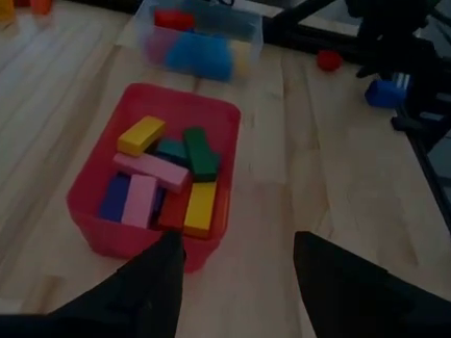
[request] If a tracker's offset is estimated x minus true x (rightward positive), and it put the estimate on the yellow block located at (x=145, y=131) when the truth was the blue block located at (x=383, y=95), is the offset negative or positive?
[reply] negative
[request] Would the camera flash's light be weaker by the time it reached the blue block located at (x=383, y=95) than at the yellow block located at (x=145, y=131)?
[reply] yes
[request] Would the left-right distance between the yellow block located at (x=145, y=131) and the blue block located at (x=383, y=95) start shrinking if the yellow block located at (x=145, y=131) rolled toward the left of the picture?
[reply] no
